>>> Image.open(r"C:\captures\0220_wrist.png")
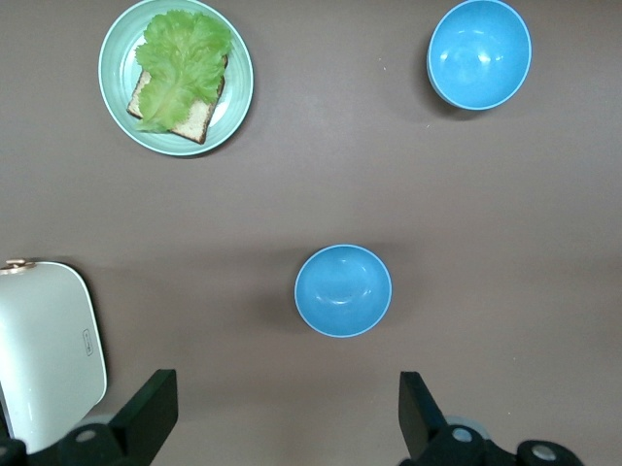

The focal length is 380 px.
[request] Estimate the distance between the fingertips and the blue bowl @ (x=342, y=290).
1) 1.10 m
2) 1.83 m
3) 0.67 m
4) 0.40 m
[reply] 4) 0.40 m
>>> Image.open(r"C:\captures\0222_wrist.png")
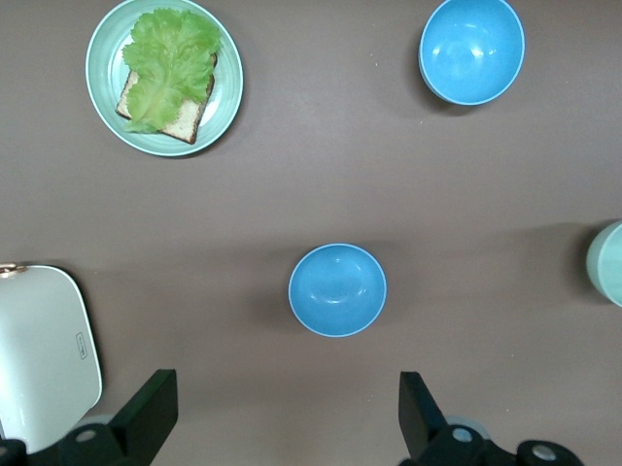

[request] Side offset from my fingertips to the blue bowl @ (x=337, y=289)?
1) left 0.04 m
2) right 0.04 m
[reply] 2) right 0.04 m
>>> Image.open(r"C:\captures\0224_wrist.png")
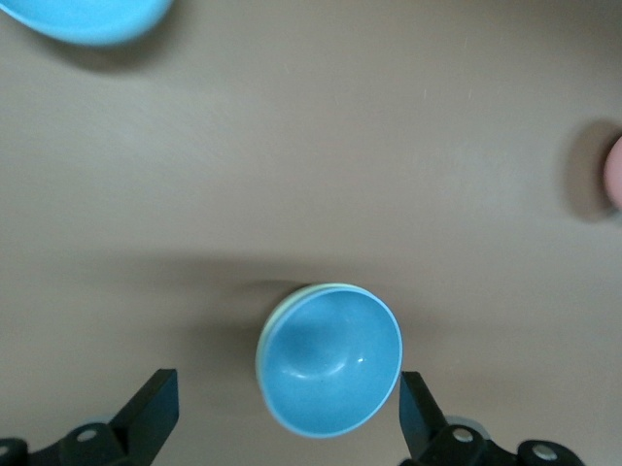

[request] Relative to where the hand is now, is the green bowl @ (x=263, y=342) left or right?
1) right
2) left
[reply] 2) left
